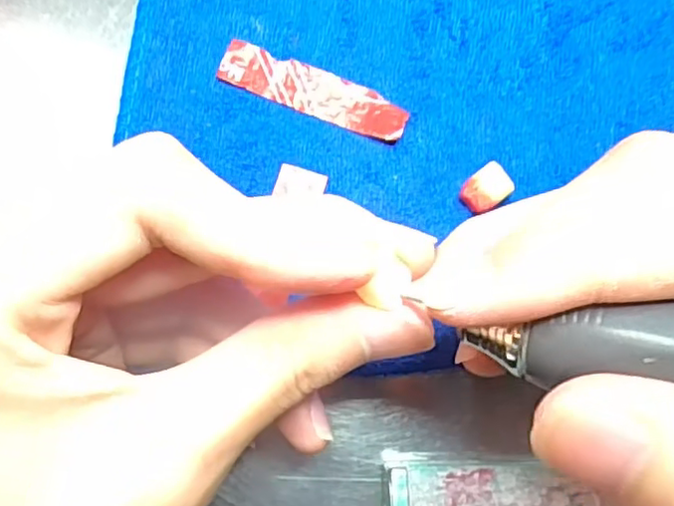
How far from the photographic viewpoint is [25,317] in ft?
0.34

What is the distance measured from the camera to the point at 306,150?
7.54 inches

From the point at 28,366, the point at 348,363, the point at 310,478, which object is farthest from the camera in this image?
the point at 310,478

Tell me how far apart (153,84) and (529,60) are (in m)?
0.12

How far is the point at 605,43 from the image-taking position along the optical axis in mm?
201

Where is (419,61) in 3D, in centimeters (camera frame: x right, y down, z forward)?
(2.5, -5.9, 19.8)

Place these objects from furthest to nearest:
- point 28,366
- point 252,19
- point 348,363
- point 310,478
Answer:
point 252,19
point 310,478
point 348,363
point 28,366

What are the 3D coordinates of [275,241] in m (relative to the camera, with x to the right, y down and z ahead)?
(-0.012, -0.002, 0.121)

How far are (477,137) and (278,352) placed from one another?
0.10m

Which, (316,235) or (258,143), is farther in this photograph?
(258,143)

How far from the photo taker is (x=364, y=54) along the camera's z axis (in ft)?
0.65

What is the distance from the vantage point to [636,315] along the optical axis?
10.2 centimetres

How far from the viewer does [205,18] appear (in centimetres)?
19.8

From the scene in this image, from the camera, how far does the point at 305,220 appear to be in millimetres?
127

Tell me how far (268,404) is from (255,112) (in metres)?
0.10

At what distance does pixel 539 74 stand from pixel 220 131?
99mm

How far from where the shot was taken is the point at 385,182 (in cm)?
19.0

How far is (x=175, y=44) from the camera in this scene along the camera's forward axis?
0.20 meters

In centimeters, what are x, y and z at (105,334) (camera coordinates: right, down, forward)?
(-5.5, 1.9, 14.8)

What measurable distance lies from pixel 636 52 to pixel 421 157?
75 millimetres

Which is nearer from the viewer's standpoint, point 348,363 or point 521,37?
point 348,363

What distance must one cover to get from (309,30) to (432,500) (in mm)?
141

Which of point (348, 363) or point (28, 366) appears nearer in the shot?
point (28, 366)
